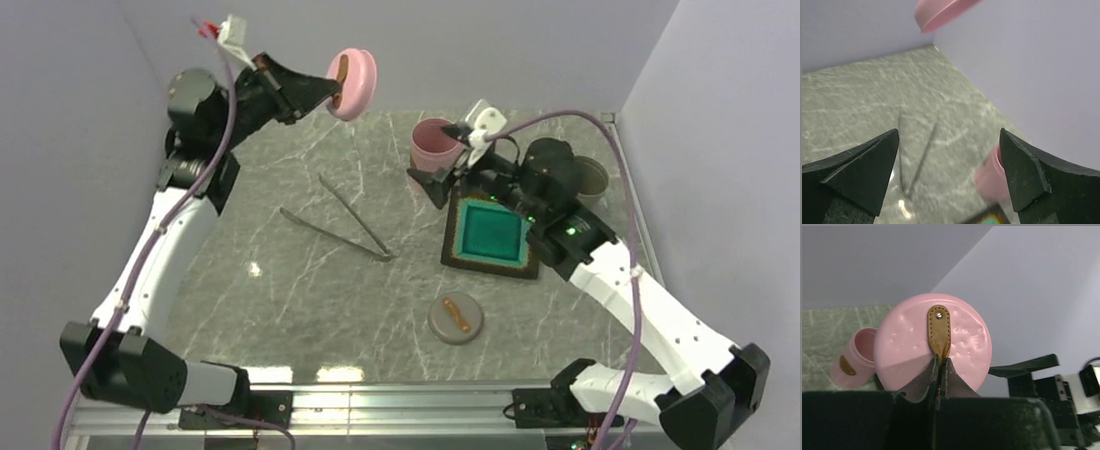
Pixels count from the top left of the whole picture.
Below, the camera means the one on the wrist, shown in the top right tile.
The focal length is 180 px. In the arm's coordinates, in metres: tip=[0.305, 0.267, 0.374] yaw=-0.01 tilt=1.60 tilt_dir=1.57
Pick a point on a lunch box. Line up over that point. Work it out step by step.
Lunch box: pixel (992, 175)
Where the gripper would land: (919, 222)
Offset right in the picture ≈ 0.147 m
Offset up in the picture ≈ 0.083 m
Picture right, in the arm's axes = (cos(yaw), sin(yaw)) = (cos(-0.01), sin(-0.01)) = (1.000, -0.010)
Picture up, in the arm's axes = (-sin(yaw), cos(yaw)) = (0.010, 1.000)
Move = offset right × picture right + offset up × picture up = 0.147 × (1.000, -0.010) + 0.083 × (0.010, 1.000) = (0.148, 0.082) m
Target = tip + move = (0.305, 0.267) + (0.148, 0.082) = (0.453, 0.349) m
Length of the move = √(0.148² + 0.082²) = 0.169 m
Lined up before moving (within 0.02 m)? 0.169 ≥ 0.02, so no
